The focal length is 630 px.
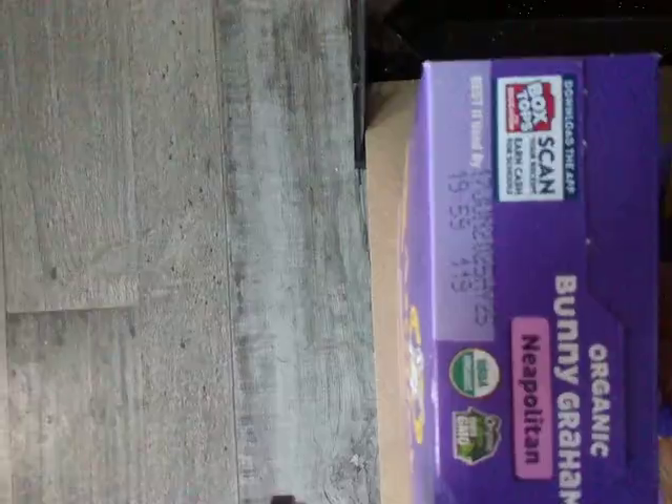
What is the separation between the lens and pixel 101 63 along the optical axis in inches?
15.98

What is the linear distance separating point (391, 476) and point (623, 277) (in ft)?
0.77

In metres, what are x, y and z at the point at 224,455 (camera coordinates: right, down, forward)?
(-0.076, 0.120, 0.397)

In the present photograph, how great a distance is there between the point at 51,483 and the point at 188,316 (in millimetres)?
133

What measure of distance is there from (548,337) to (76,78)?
1.232ft

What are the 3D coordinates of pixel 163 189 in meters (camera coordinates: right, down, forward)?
(-0.116, -0.047, 0.403)

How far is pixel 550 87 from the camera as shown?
0.13m

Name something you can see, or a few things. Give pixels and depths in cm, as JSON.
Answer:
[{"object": "shelf board", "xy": [383, 211], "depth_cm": 32.9}, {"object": "purple box", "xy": [537, 294], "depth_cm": 12.5}]

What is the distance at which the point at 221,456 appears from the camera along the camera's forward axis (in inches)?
15.64

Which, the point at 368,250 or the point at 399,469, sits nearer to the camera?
the point at 399,469

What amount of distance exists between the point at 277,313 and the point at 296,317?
1.2 centimetres

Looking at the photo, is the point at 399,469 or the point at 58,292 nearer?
the point at 399,469

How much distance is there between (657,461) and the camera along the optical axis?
0.12 m

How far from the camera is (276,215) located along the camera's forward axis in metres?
0.40

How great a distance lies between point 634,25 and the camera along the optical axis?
0.27m

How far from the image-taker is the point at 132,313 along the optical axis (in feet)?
1.31

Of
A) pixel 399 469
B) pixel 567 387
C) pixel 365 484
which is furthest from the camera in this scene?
pixel 365 484

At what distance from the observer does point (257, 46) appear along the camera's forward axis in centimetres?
40.6
